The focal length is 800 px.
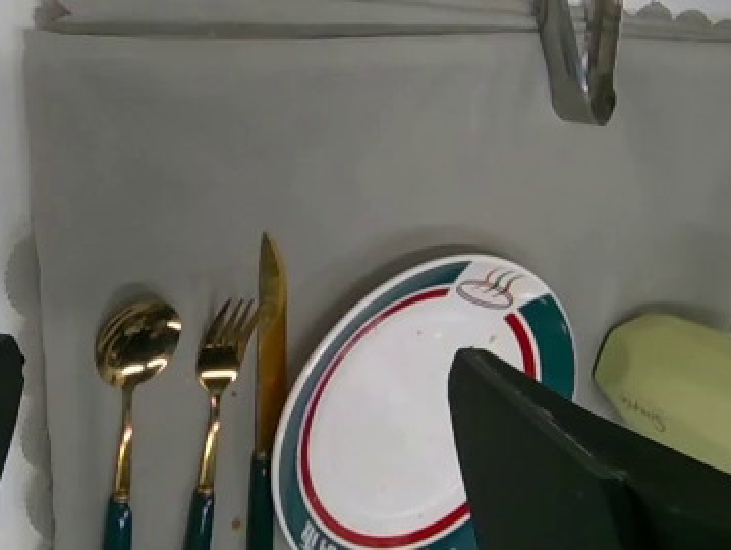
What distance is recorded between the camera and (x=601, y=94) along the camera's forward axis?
44.6 centimetres

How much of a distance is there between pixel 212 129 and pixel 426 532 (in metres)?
0.276

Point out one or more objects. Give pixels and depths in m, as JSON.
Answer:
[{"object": "placemat", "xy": [237, 383], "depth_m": 0.390}]

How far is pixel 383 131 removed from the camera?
387 mm

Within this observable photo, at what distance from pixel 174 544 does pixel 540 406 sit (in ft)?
1.074

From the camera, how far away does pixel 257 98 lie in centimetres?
34.5

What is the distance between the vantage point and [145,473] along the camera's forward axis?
0.375 m

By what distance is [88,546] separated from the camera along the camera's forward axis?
1.198 feet

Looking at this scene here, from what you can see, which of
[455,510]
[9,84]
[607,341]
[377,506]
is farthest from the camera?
[607,341]

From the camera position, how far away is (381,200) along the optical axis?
1.320ft

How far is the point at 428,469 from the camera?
0.473 metres

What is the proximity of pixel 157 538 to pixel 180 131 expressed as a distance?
0.202m

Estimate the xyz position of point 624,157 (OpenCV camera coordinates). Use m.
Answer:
(0.147, -0.068, 0.483)

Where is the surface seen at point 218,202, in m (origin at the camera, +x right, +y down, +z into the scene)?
(-0.066, -0.032, 0.353)

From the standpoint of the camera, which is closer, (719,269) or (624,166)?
(624,166)

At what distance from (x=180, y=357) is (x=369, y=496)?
0.149 meters

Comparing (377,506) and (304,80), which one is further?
(377,506)

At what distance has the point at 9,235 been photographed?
0.314 meters
